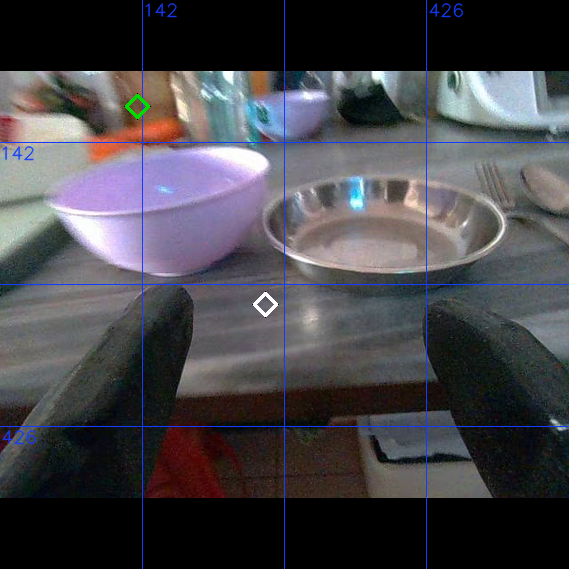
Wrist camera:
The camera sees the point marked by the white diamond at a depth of 0.231 m.
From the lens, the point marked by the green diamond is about 0.648 m away.
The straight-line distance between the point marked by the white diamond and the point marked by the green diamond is 0.596 m.
